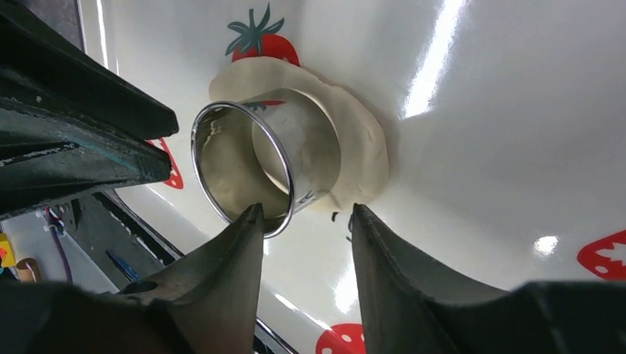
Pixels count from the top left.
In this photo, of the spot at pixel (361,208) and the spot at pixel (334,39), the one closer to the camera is the spot at pixel (361,208).
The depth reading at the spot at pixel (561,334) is 3.2 centimeters.
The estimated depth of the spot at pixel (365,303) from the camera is 11.0 centimeters.
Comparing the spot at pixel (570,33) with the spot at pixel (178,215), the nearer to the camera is the spot at pixel (570,33).
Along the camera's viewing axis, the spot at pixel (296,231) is 21.9 centimeters out.
